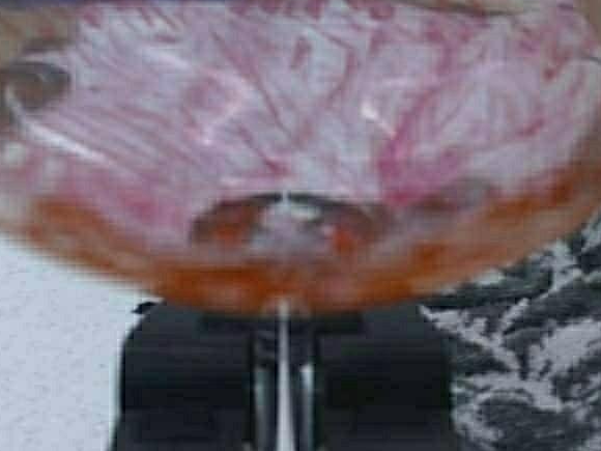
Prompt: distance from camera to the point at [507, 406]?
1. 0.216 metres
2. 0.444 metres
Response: 1. 0.216 metres

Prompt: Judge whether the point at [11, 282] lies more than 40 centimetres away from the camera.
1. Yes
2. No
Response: 2. No

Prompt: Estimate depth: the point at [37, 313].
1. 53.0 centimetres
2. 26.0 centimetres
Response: 2. 26.0 centimetres

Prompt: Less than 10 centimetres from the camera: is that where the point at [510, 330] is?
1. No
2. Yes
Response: 1. No

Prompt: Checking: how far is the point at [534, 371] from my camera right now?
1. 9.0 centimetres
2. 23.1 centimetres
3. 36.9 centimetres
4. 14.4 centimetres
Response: 2. 23.1 centimetres

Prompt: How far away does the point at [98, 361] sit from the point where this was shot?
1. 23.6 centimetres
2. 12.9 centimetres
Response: 1. 23.6 centimetres

